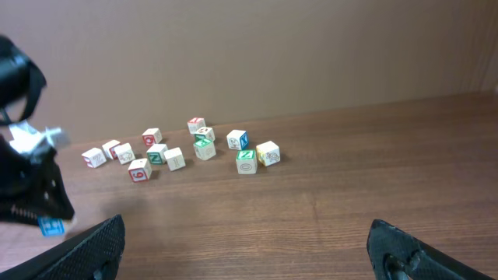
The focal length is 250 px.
Quick check: how far is the cube at (50, 227) from pixel (377, 189), in centimetres?
45.2
Depth estimate for pixel (37, 179), please. Answer in centimetres.
28.6
how about the cube at (50, 227), is it farther than 70 centimetres from the camera
Write 1 for yes and 0 for no.
0
What is the distance between the camera and pixel (49, 92), in centimetres?
60.6
Find the distance between pixel (377, 189) and the camera. Answer in centimetres.
35.5
Depth reading at pixel (205, 165), in centimetres?
47.9
Of pixel (90, 116) and pixel (202, 205), which lies nearer to the camera?
pixel (202, 205)
